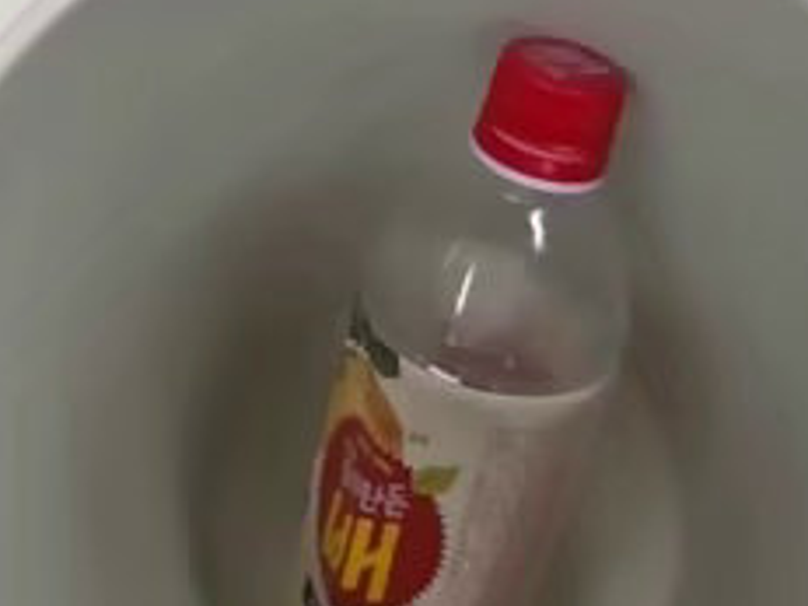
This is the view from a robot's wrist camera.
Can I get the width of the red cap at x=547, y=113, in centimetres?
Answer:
3.0 centimetres.
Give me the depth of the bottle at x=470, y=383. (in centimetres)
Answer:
32.0 centimetres.
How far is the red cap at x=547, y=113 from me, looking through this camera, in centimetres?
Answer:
30.8 centimetres.
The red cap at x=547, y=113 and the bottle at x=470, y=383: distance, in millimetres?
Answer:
65 millimetres.
